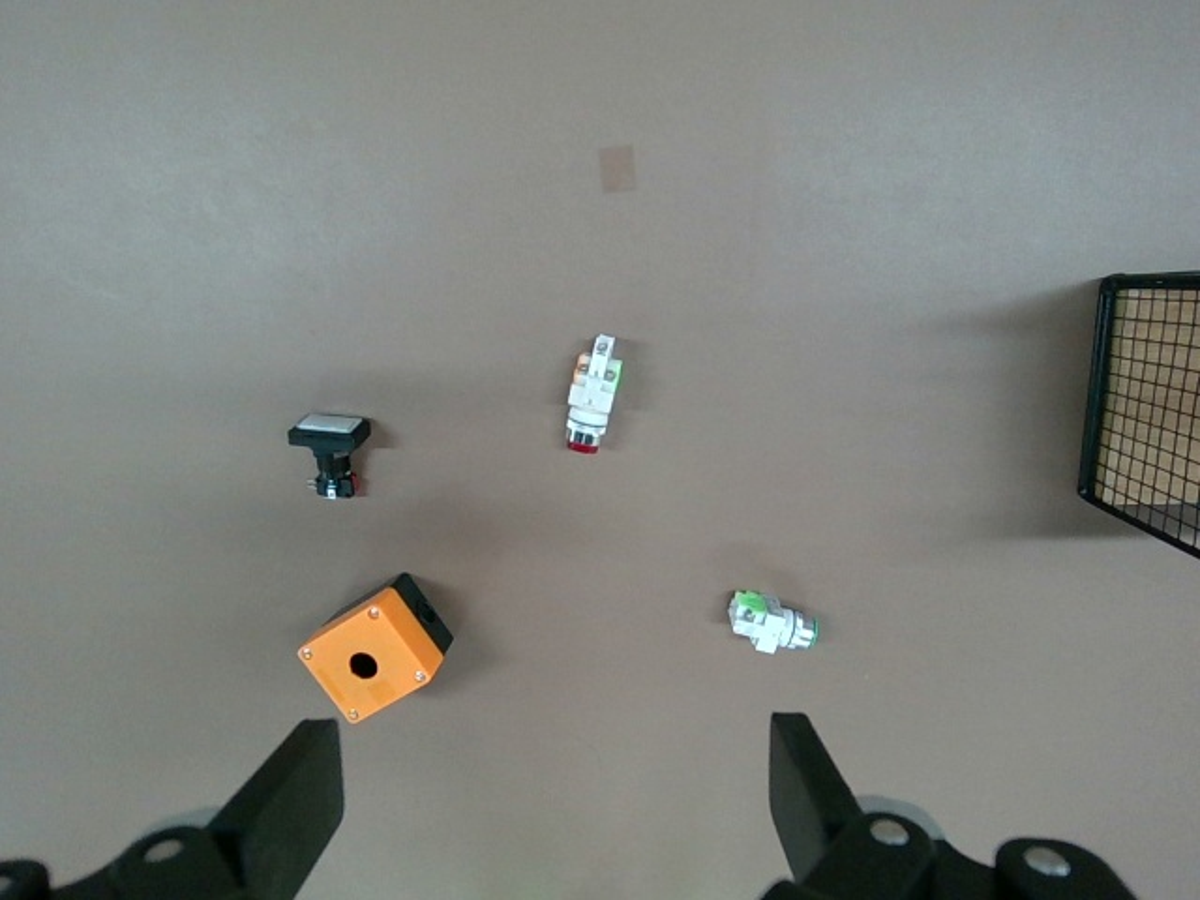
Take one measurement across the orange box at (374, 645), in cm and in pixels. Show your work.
Physical size ≈ 7.6 cm
Edges: (348, 608), (409, 692)
Size in pixels = √((409 - 348)² + (692 - 608)²) = 104 px
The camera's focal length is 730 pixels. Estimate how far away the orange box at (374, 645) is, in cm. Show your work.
Distance = focal length · physical size / size in pixels = 730 · 7.6 / 104 = 53.3 cm
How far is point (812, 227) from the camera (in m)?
0.49
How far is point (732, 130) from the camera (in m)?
0.48
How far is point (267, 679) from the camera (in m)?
0.61
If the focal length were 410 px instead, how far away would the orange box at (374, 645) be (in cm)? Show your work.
Distance = focal length · physical size / size in pixels = 410 · 7.6 / 104 = 30.0 cm
